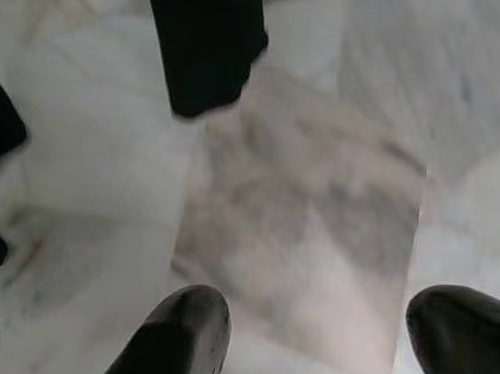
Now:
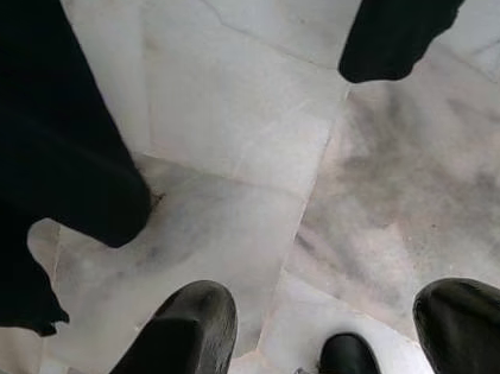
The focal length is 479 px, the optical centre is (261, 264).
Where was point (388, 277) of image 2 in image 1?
[261, 292]
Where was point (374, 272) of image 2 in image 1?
[247, 289]
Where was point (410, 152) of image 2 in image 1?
[267, 173]
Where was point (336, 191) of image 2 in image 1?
[204, 218]
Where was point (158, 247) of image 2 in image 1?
[42, 292]
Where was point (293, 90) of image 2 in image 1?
[155, 129]
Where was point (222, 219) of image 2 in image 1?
[100, 257]
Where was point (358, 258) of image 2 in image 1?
[230, 277]
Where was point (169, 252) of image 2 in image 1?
[52, 295]
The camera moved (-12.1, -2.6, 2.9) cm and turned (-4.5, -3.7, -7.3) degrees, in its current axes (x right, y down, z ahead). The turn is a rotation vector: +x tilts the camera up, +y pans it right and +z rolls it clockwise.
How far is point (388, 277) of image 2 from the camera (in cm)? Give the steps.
In image 1: (261, 292)
Lens distortion: small
With the camera's turn undone = (261, 292) rotated by (4.5, 3.7, 7.3) degrees = (291, 256)
Disparity in x = 291 − 388 = -97 px
Pixels from centre = 291 − 261 = 30 px
Depth = (focal length × move right − pixels from centre × move ahead) ÷ disparity = (479 × (-12.1) − 30 × 2.9) ÷ (-97) = (-5795.9 − 87) ÷ (-97) = -5882.9 ÷ (-97) = 60.6 cm
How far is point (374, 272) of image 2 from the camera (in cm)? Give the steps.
In image 1: (247, 289)
Lens distortion: small
With the camera's turn undone = (247, 289) rotated by (4.5, 3.7, 7.3) degrees = (277, 251)
Disparity in x = 277 − 374 = -97 px
Pixels from centre = 277 − 261 = 16 px
Depth = (focal length × move right − pixels from centre × move ahead) ÷ disparity = (479 × (-12.1) − 16 × 2.9) ÷ (-97) = (-5795.9 − 46.4) ÷ (-97) = -5842.3 ÷ (-97) = 60.2 cm
